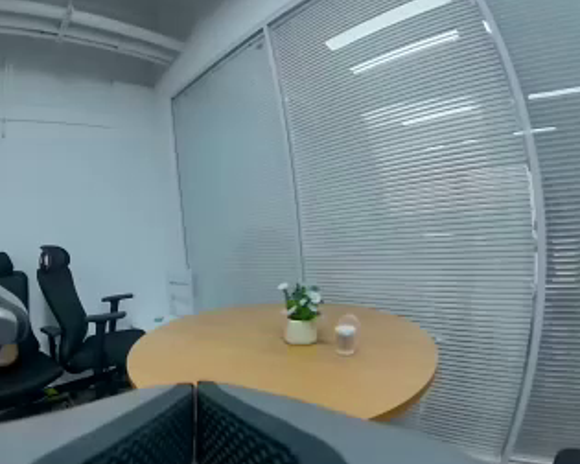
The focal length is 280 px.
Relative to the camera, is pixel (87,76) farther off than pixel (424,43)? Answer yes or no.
Yes.

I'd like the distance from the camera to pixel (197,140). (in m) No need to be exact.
2.0

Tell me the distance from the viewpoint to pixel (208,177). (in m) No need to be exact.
2.0

